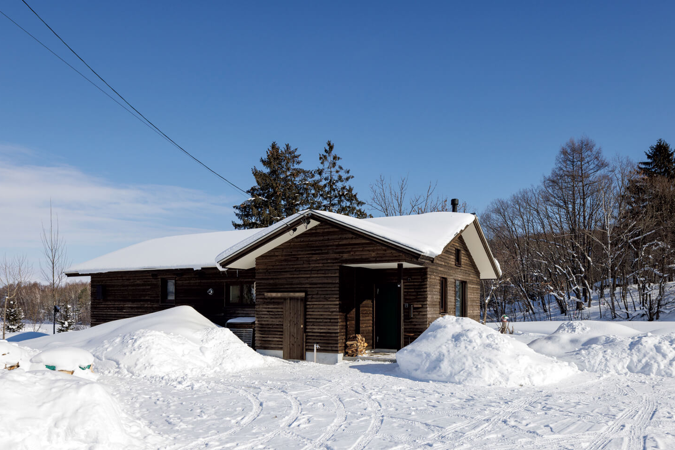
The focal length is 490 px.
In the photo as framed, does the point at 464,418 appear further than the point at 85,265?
No

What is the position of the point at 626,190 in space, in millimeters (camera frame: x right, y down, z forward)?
(18208, -2147, 30200)

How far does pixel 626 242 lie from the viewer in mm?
27562

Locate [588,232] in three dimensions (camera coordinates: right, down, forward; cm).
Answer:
(1511, 48, 2891)

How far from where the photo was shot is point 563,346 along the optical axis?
549 inches

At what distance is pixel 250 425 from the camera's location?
7.20 metres

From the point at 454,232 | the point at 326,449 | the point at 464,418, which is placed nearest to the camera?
the point at 326,449

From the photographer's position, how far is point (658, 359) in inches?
470

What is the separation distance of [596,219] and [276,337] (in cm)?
2415

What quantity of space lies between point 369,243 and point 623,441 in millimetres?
9207

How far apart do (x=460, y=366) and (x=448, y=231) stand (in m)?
5.26

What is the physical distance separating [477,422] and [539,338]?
890 cm

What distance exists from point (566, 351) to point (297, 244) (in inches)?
339

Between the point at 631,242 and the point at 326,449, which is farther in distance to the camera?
the point at 631,242

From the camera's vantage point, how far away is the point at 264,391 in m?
10.1

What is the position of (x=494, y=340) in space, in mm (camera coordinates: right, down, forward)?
(3808, 2804, 11711)

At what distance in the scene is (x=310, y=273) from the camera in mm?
15485

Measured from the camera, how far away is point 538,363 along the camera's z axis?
11253 mm

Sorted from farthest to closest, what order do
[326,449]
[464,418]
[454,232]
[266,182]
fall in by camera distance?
[266,182], [454,232], [464,418], [326,449]

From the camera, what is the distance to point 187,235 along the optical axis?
25.8 metres

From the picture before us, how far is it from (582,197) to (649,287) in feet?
23.7

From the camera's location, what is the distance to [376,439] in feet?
21.0

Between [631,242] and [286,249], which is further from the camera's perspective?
[631,242]
